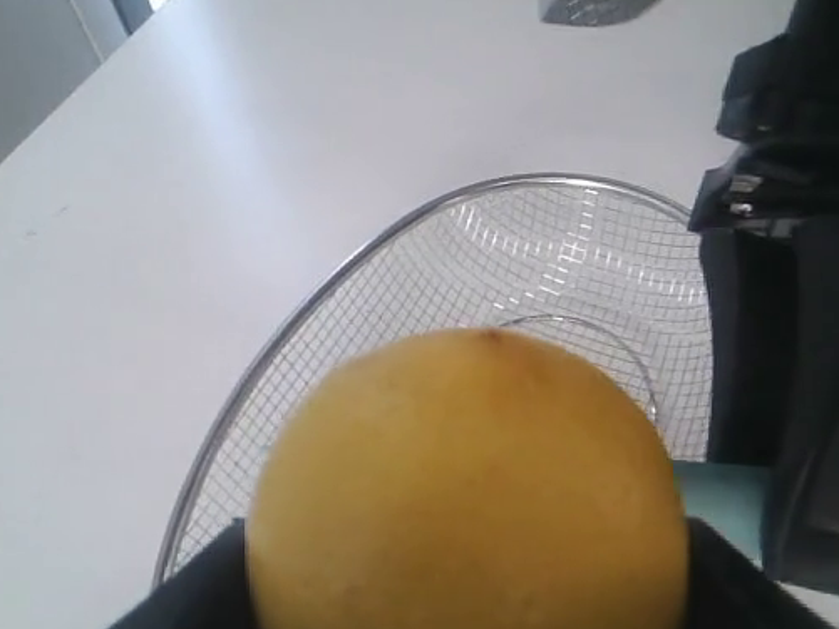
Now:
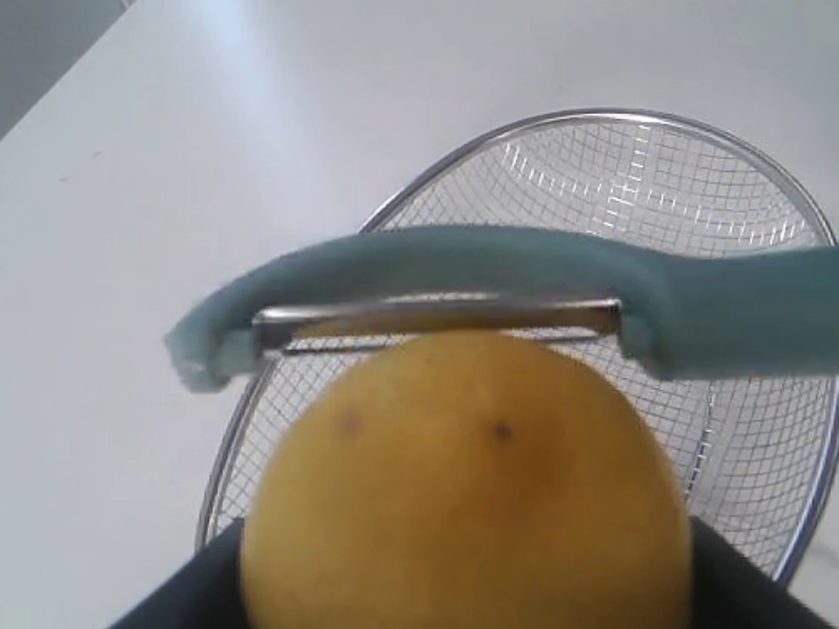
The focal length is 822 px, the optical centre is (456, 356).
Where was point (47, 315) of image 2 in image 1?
[13, 364]
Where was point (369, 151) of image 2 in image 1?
[333, 206]
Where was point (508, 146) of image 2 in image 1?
[463, 207]
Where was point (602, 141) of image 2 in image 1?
[552, 203]
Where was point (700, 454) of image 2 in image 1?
hidden
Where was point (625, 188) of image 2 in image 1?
[574, 247]
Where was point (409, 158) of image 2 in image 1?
[371, 213]
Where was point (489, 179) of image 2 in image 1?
[445, 238]
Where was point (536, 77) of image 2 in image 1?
[494, 138]
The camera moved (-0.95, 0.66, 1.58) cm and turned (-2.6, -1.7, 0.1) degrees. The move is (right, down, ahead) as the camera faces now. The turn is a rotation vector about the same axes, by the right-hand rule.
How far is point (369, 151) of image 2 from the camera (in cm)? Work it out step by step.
Match in image 1: (333, 206)
Lens distortion: small
Without the rotation = (333, 206) rotated by (2.6, 1.7, -0.1) degrees = (357, 168)
Disparity in y = 168 - 151 = 17 px
Pixels from centre = 168 - 356 = -188 px
Depth = (focal length × move down - pixels from centre × move ahead) / disparity = (822 × 0.66 - (-188) × 1.58) / 17 = (542.52 - (-297.04)) / 17 = 839.56 / 17 = 49.4 cm
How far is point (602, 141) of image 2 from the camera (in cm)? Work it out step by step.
Match in image 1: (552, 203)
Lens distortion: small
Without the rotation = (552, 203) rotated by (2.6, 1.7, -0.1) degrees = (578, 163)
Disparity in x = 578 - 602 = -24 px
Pixels from centre = 578 - 456 = 122 px
Depth = (focal length × move right - pixels from centre × move ahead) / disparity = (822 × (-0.95) - 122 × 1.58) / (-24) = (-780.9 - 192.76) / (-24) = -973.66 / (-24) = 40.6 cm
